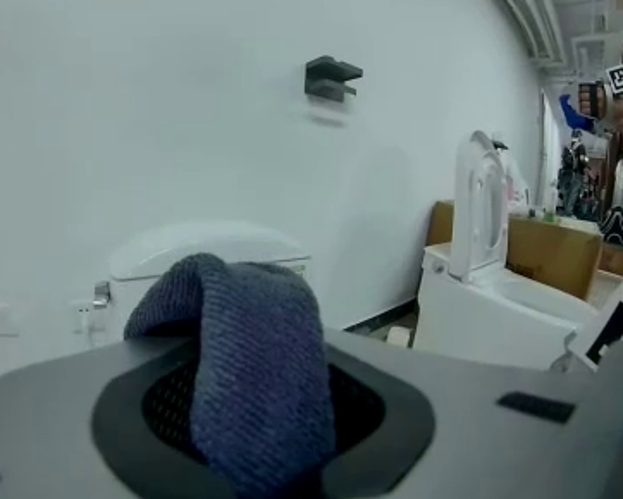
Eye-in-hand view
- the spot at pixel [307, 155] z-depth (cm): 79.1
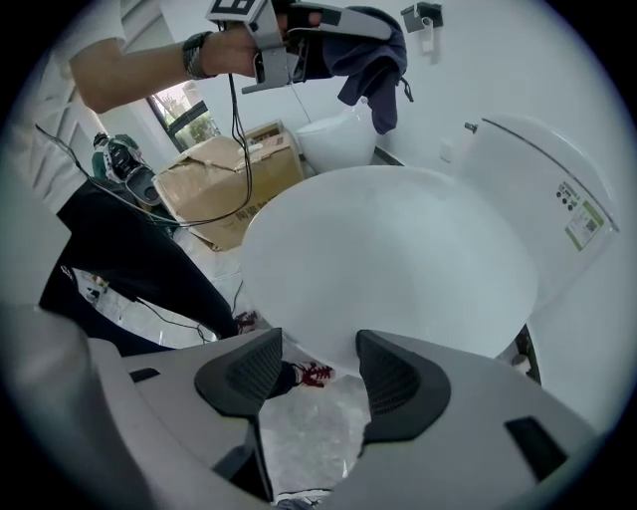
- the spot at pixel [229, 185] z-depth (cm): 61.7
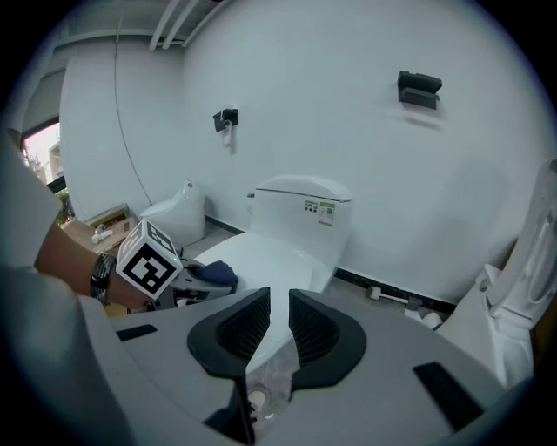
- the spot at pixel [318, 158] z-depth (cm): 61.1
